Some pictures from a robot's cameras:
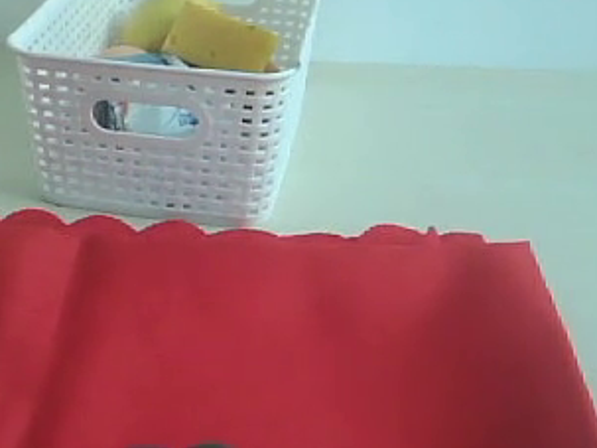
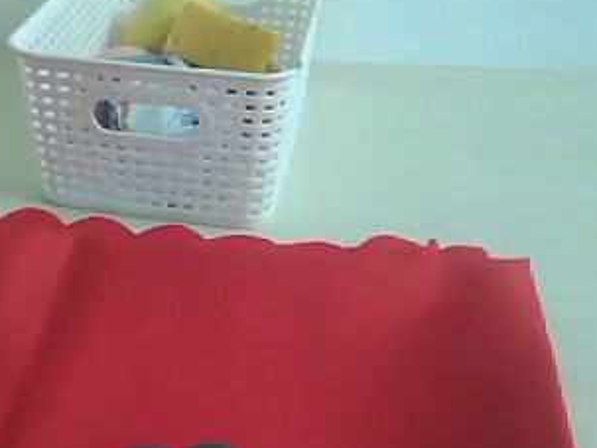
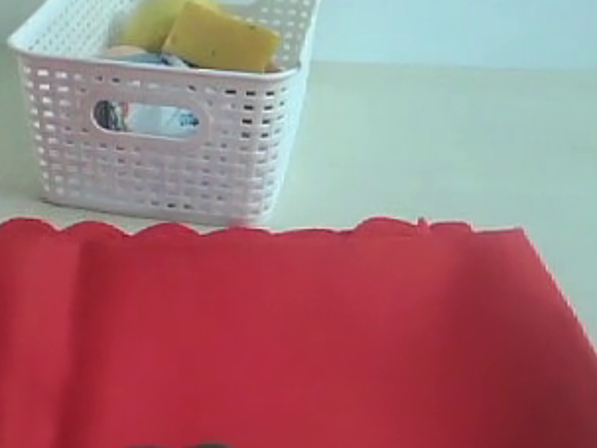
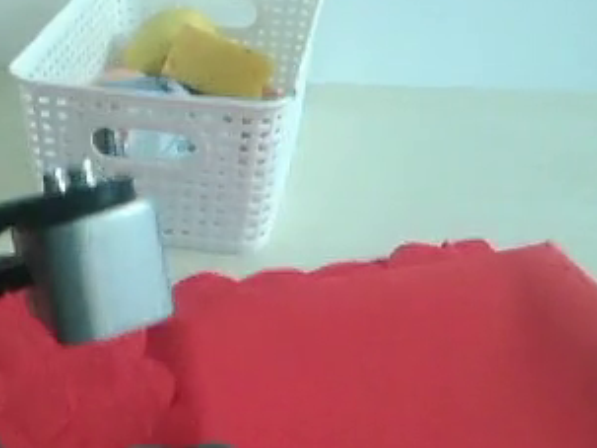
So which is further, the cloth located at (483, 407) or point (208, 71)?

point (208, 71)

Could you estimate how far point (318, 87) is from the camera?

702 mm

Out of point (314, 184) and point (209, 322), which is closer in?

point (209, 322)

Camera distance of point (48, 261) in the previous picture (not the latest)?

449 mm

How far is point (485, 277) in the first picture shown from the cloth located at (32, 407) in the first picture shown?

216 mm

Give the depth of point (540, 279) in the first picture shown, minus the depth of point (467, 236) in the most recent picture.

-83 mm

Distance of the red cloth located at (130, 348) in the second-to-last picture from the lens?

404 mm

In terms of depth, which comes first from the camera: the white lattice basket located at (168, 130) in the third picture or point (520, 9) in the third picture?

the white lattice basket located at (168, 130) in the third picture

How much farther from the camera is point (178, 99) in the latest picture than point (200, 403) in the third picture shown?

83 mm

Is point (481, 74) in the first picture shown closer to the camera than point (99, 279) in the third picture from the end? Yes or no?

no

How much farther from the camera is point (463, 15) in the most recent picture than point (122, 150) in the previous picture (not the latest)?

195 mm

